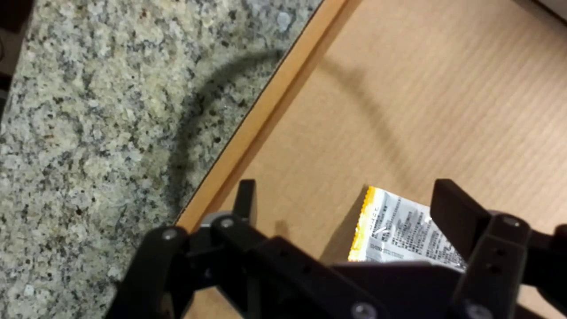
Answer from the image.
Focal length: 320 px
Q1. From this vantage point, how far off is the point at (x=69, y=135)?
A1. Around 24.6 cm.

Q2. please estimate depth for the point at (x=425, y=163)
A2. 23.3 cm, roughly.

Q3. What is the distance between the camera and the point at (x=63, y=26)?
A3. About 23.5 cm from the camera.

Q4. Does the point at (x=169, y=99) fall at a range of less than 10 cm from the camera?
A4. no

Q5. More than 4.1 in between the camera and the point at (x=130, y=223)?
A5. yes

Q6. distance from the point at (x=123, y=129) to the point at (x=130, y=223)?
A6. It's about 7.4 cm.

